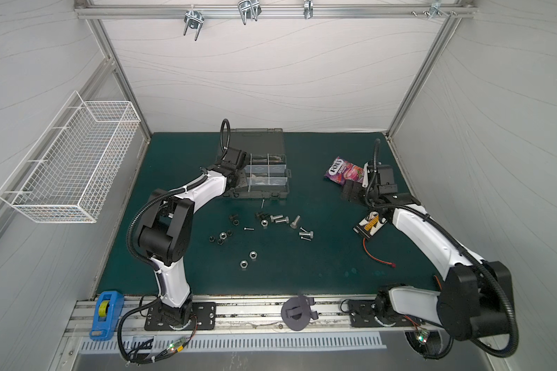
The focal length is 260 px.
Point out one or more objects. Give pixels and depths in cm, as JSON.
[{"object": "silver hex bolt pair", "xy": [304, 233], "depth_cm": 91.8}, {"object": "black screws pile", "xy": [261, 214], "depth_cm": 95.6}, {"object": "purple Fox's candy bag", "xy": [341, 171], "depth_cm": 106.8}, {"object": "black round cap", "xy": [296, 313], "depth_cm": 73.9}, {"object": "white wire basket", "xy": [70, 172], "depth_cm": 70.3}, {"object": "silver hex bolt upright", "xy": [293, 225], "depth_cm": 92.7}]
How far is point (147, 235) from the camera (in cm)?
50.6
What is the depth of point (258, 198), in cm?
101.9
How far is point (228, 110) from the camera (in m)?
1.174
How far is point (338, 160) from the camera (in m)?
1.115
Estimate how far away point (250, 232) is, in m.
0.922
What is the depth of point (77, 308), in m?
0.774
